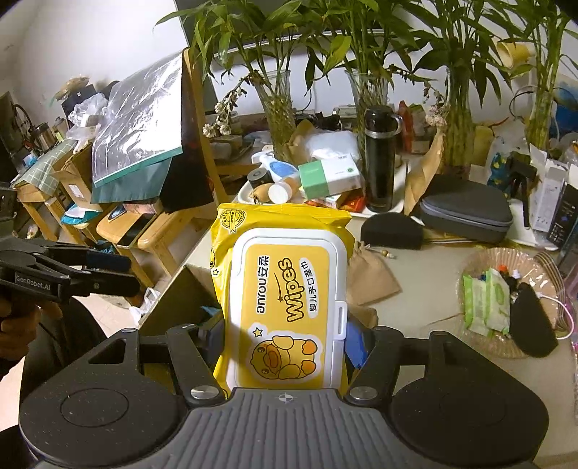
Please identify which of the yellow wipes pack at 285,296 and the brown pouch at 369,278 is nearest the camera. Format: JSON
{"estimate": "yellow wipes pack"}

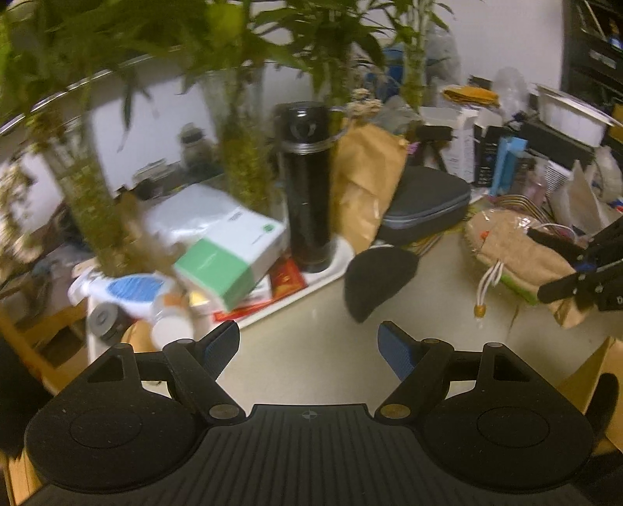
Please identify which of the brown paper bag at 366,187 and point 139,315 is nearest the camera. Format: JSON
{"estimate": "point 139,315"}

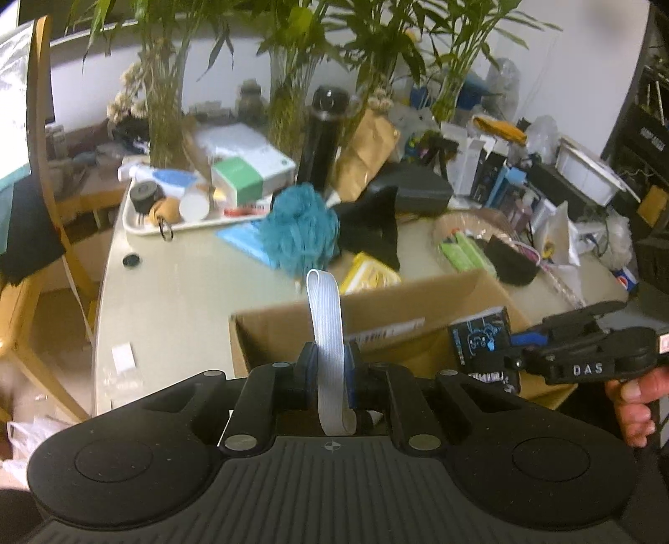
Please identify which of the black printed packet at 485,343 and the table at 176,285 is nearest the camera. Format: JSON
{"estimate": "black printed packet"}

